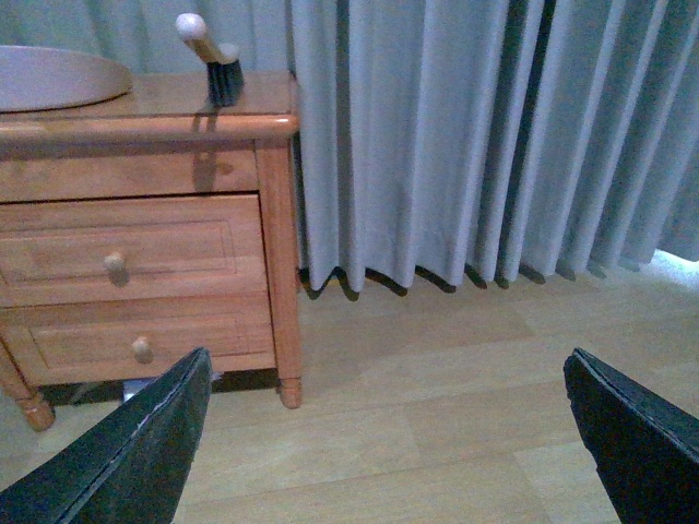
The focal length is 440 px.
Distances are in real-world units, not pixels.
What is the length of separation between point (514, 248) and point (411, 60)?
17.40 inches

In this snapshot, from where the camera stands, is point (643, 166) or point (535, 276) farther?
point (535, 276)

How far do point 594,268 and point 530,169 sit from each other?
44.2 cm

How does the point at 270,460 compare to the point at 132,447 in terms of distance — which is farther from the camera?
the point at 270,460

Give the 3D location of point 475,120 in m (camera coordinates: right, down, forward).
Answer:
(0.240, -0.280, 0.825)

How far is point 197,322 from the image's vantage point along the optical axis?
0.631 metres

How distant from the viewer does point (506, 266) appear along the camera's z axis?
0.971m

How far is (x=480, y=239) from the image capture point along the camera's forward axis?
94.6 centimetres

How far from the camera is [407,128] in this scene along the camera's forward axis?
0.842 m

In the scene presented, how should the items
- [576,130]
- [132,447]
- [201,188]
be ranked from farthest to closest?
[576,130]
[201,188]
[132,447]

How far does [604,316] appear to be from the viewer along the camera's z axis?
103.8 cm

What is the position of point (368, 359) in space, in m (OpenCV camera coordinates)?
(0.040, 0.195, 0.919)

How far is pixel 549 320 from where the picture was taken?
102.7 cm

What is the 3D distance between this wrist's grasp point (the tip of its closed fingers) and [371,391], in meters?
0.771

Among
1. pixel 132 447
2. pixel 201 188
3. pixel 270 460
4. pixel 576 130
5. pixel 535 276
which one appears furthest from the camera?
pixel 535 276

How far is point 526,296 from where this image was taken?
110.2 cm

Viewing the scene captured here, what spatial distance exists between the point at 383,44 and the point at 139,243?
55.5 centimetres

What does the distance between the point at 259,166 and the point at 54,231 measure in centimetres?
27.3

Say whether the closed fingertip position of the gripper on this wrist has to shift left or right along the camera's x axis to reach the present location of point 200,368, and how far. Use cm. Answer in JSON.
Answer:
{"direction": "left", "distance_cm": 4.1}

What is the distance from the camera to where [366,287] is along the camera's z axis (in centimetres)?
112.2

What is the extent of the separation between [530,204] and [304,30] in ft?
1.830

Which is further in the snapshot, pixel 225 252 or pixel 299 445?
pixel 299 445

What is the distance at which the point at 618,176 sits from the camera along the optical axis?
0.916 m

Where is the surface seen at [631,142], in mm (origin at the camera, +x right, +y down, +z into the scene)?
(579, -256, 883)

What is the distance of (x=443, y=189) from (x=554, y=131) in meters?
0.245

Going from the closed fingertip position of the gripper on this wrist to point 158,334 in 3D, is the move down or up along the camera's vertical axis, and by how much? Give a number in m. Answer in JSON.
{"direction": "down", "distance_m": 0.076}

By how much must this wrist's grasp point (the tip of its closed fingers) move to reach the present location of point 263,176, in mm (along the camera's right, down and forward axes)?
(-112, -133, 427)
